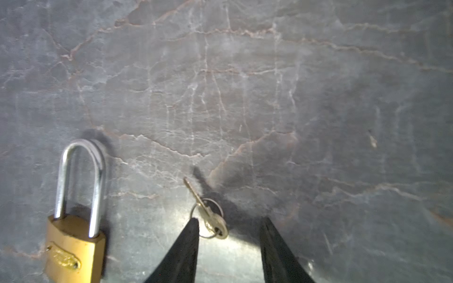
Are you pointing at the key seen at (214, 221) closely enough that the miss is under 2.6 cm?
yes
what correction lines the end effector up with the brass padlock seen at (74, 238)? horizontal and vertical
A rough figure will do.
12 cm to the left and 4 cm down
